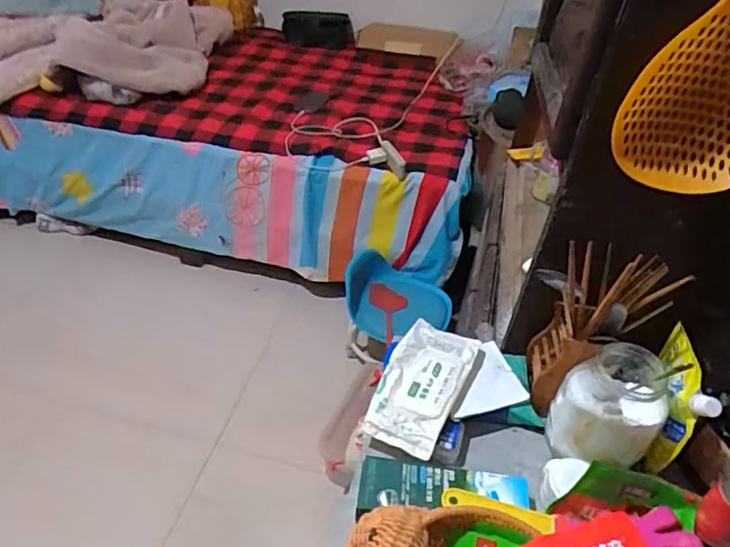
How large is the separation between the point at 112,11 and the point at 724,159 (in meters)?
1.84

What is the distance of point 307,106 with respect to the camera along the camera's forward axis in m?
1.80

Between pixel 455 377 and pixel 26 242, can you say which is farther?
pixel 26 242

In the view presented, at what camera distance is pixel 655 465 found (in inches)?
25.48

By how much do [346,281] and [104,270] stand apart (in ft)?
2.72

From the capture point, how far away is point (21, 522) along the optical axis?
1.43 meters

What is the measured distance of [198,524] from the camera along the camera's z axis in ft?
4.60

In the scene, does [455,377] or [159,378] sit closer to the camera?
[455,377]

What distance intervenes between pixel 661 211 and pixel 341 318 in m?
1.27

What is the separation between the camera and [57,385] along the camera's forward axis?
1.64 meters

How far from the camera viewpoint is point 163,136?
1700 millimetres

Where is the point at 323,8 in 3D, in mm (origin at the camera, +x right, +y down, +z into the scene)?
(-149, -957, 2047)

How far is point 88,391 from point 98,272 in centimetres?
43.6

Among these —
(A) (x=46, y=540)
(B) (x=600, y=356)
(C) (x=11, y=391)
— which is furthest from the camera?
(C) (x=11, y=391)

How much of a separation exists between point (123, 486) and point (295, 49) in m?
1.51

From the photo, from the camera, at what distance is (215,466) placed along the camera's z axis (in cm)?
146.9

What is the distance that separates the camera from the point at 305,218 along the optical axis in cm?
171.0

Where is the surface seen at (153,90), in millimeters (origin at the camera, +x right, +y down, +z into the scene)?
(-616, -535, 1656)

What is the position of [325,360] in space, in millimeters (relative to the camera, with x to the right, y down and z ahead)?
(-119, 261, 1701)

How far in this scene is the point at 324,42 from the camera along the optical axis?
6.773 ft

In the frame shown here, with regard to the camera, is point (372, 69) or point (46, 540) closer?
point (46, 540)

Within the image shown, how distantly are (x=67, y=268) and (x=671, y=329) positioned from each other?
1.80 meters

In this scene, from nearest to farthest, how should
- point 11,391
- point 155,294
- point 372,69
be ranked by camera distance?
1. point 11,391
2. point 155,294
3. point 372,69
